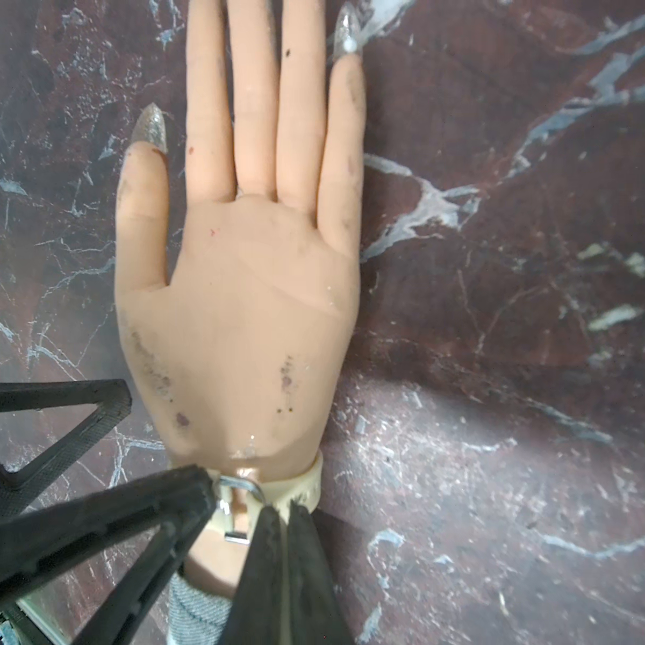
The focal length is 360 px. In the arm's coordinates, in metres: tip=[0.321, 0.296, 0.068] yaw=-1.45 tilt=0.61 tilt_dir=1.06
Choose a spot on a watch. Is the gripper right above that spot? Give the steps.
Watch: pixel (303, 484)
Spot straight below the gripper: (353, 438)
Error right in the image ≈ -0.007 m
Error up in the image ≈ -0.004 m
Image right, in the arm's axes = (cos(yaw), sin(yaw)) = (cos(-1.45), sin(-1.45)) = (0.121, -0.993)
Image up, in the arm's axes = (-sin(yaw), cos(yaw)) = (0.993, 0.121)
Move = error right · image right + error up · image up = -0.007 · (0.121, -0.993) + (-0.004) · (0.993, 0.121) = (-0.005, 0.006) m
Goal = tip + move = (0.321, 0.296) + (-0.005, 0.006) = (0.316, 0.302) m
Length of the move = √((-0.005)² + 0.006²) = 0.008 m
Lined up (within 0.02 m)? 0.008 < 0.02, so yes
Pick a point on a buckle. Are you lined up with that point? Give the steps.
Buckle: pixel (241, 486)
Spot straight below the gripper: (353, 438)
Error right in the image ≈ -0.022 m
Error up in the image ≈ -0.002 m
Image right, in the arm's axes = (cos(yaw), sin(yaw)) = (cos(-1.45), sin(-1.45)) = (0.121, -0.993)
Image up, in the arm's axes = (-sin(yaw), cos(yaw)) = (0.993, 0.121)
Move = error right · image right + error up · image up = -0.022 · (0.121, -0.993) + (-0.002) · (0.993, 0.121) = (-0.005, 0.022) m
Goal = tip + move = (0.321, 0.296) + (-0.005, 0.022) = (0.316, 0.318) m
Length of the move = √((-0.005)² + 0.022²) = 0.023 m
Lined up (within 0.02 m)? 0.023 ≥ 0.02, so no
